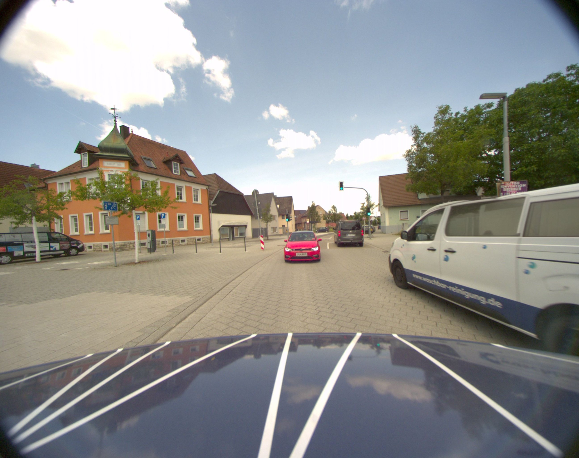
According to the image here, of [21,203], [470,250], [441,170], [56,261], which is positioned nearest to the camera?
[470,250]

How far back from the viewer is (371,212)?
25.0 m

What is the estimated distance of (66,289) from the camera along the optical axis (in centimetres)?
641

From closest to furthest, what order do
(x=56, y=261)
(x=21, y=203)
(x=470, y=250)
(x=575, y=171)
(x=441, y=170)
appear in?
(x=470, y=250)
(x=441, y=170)
(x=21, y=203)
(x=56, y=261)
(x=575, y=171)

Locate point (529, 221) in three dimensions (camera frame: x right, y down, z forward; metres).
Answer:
(2.63, -0.11, 2.25)

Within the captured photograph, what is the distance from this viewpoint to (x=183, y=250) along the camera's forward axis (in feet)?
58.9

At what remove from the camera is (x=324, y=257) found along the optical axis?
1129 centimetres

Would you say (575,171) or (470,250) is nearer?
(470,250)

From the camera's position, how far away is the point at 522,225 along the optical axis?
231cm

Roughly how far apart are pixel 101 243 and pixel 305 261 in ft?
65.9

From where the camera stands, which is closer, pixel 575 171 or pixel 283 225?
pixel 575 171

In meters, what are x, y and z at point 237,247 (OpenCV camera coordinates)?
(-4.94, 1.47, 18.75)

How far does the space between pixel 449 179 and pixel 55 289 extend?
14.3 meters

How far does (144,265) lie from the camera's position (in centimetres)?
1086

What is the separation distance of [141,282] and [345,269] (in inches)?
292

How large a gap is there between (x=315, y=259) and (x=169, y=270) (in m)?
6.52

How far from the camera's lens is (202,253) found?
15128 millimetres

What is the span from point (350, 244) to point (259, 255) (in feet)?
20.1

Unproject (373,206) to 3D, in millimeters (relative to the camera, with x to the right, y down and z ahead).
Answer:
(9849, -2893, 24116)

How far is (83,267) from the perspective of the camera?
1096cm

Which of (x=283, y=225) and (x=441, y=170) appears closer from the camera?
(x=441, y=170)

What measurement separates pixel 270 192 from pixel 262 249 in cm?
3113

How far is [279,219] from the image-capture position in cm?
4695
